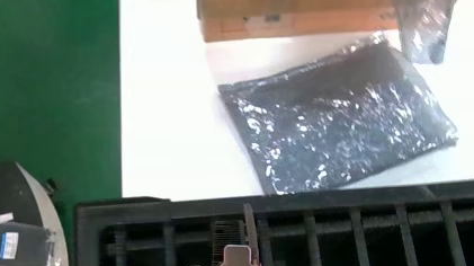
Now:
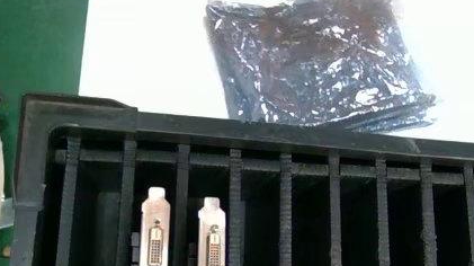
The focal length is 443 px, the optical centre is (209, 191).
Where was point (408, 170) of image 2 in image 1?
[429, 213]
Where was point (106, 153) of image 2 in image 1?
[149, 241]
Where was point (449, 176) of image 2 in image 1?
[472, 212]
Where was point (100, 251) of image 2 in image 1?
out of view
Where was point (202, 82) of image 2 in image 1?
[228, 157]
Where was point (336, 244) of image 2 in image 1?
out of view
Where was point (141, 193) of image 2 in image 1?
out of view
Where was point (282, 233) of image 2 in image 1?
out of view
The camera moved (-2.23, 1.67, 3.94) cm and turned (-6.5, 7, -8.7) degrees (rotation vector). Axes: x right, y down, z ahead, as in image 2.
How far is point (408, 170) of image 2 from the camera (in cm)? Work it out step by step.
In image 1: (429, 213)
Lens distortion: small
Without the rotation = (429, 213) rotated by (6.5, -7, 8.7) degrees = (363, 190)
Parallax in x = 363 - 408 = -45 px
Pixels from centre = 363 - 209 = 154 px
Depth = (focal length * move right - pixels from centre * move ahead) / parallax = (443 * (-2.23) - 154 * 3.94) / (-45) = (-987.89 - 606.76) / (-45) = -1594.65 / (-45) = 35.4 cm
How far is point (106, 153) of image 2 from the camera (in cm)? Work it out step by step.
In image 1: (149, 241)
Lens distortion: small
Without the rotation = (149, 241) rotated by (6.5, -7, 8.7) degrees = (90, 177)
Parallax in y = 177 - 153 = 24 px
Pixels from centre = 177 - 191 = -14 px
Depth = (focal length * move down - pixels from centre * move ahead) / parallax = (443 * 1.67 - (-14) * 3.94) / 24 = (739.81 - (-55.16)) / 24 = 794.97 / 24 = 33.1 cm
